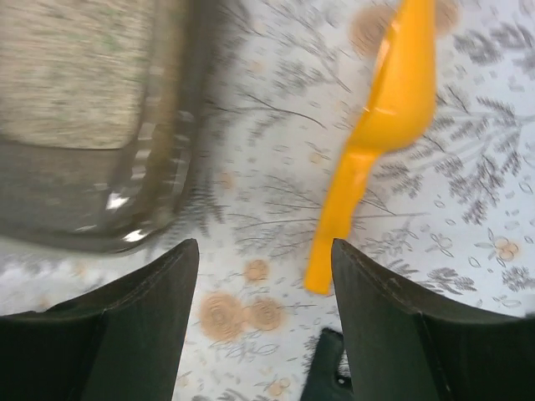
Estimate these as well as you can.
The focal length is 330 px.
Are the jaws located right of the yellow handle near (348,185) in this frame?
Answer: no
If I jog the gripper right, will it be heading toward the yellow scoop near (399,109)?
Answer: yes
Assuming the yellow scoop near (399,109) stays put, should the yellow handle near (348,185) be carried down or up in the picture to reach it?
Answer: up
